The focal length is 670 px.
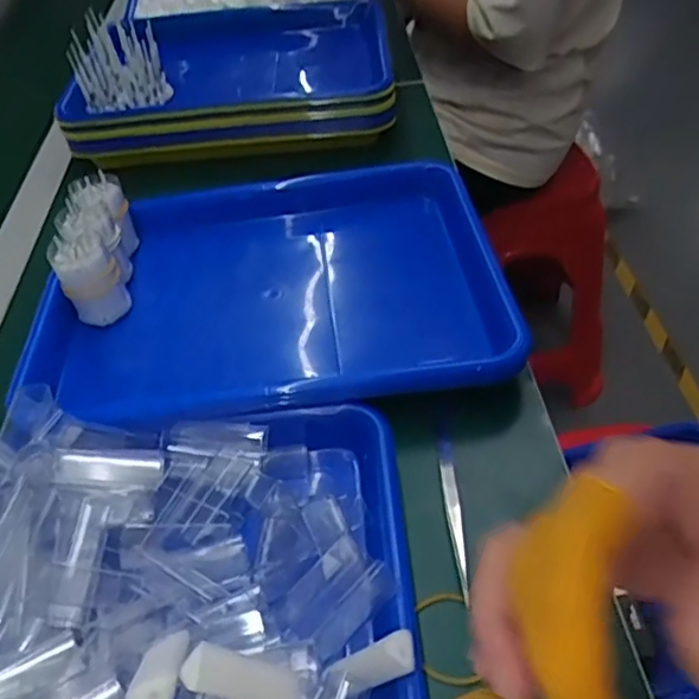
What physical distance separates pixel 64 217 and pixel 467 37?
0.637m

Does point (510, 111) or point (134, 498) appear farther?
point (510, 111)

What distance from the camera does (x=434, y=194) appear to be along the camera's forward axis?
587mm

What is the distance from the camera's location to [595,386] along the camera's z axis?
1.376 m

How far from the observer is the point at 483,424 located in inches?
17.23

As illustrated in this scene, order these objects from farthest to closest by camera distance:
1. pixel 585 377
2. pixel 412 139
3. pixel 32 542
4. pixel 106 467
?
pixel 585 377 > pixel 412 139 > pixel 106 467 > pixel 32 542

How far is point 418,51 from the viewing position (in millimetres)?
1030

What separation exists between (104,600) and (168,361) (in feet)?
0.887

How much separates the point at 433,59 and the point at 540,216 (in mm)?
313

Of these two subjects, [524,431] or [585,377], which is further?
[585,377]

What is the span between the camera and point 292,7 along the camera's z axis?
3.015ft

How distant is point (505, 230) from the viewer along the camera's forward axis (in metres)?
1.168

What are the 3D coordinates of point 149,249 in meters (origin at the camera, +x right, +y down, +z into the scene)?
(-0.176, -0.088, 0.591)

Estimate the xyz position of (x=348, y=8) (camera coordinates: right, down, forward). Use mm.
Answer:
(-1, -422, 832)

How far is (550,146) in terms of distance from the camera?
1.058m

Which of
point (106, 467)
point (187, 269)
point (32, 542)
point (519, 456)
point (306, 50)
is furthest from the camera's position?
point (306, 50)

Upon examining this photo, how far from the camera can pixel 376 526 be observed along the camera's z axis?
367 millimetres

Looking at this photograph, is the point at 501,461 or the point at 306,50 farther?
the point at 306,50

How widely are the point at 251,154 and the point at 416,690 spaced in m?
0.575

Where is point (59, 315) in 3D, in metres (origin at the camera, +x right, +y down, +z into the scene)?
(-0.210, -0.025, 0.488)

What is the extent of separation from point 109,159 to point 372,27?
354mm

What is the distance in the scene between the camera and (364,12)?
0.807 meters

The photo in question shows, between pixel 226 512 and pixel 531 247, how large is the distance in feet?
3.175
